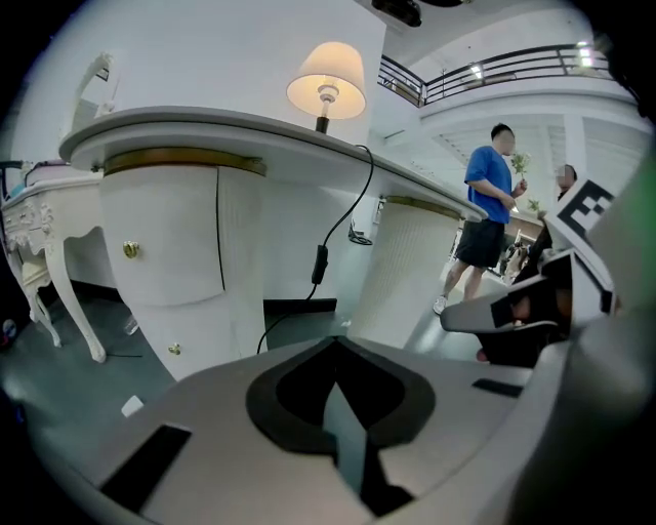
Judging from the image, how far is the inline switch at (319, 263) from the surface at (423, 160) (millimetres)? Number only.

5026

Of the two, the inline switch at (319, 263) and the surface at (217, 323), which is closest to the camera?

inline switch at (319, 263)

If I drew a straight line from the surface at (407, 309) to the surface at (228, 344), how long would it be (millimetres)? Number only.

569

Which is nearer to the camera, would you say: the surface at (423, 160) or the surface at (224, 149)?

surface at (224, 149)

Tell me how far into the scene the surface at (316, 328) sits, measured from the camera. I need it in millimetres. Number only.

838

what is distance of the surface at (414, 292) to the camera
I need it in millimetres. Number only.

488

